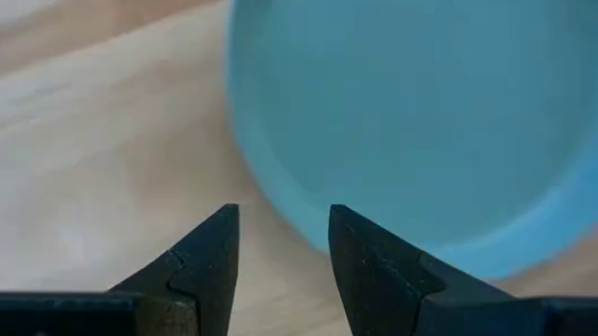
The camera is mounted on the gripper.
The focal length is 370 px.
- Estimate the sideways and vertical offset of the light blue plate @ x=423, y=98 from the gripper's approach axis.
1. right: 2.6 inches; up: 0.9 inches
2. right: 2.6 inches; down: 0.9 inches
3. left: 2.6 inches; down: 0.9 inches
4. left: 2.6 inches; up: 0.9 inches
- 1
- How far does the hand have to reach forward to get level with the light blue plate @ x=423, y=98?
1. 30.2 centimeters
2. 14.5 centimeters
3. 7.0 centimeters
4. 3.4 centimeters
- 3
